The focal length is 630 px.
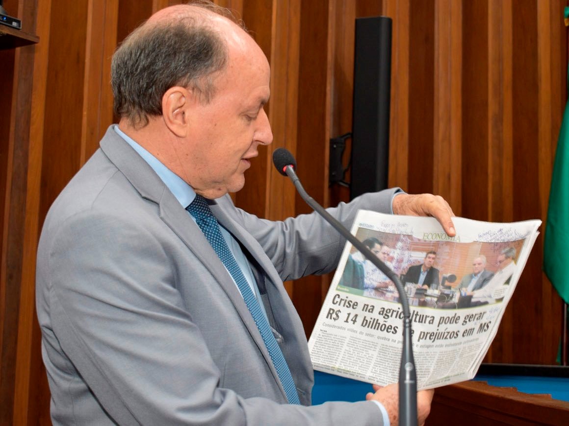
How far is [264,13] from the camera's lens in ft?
8.98

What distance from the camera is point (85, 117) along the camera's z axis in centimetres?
208

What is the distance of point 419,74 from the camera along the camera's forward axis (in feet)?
10.8

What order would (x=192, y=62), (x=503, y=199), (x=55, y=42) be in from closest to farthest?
1. (x=192, y=62)
2. (x=55, y=42)
3. (x=503, y=199)

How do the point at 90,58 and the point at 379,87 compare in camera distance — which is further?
the point at 379,87

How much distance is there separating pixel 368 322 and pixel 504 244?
0.99 ft

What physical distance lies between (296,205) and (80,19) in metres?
1.24

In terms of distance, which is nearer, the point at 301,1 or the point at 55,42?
the point at 55,42

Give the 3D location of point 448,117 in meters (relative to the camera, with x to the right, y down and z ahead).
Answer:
(0.87, -0.51, 3.32)

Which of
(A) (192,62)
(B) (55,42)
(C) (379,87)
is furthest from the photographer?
(C) (379,87)

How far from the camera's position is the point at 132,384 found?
0.90 m

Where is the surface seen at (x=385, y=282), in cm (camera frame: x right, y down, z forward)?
(20, 13, 121)

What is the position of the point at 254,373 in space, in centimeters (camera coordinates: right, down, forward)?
(-5, 27, 107)

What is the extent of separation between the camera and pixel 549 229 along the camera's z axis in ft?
10.5

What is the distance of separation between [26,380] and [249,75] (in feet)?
4.25

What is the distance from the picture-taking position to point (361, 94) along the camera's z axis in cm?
256

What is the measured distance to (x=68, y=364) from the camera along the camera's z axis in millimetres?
1015

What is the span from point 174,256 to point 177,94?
1.01ft

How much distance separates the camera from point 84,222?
957mm

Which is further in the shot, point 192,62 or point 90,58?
point 90,58

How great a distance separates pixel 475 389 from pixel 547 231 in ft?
6.17

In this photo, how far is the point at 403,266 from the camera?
3.95 ft

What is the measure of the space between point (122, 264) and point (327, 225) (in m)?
0.78
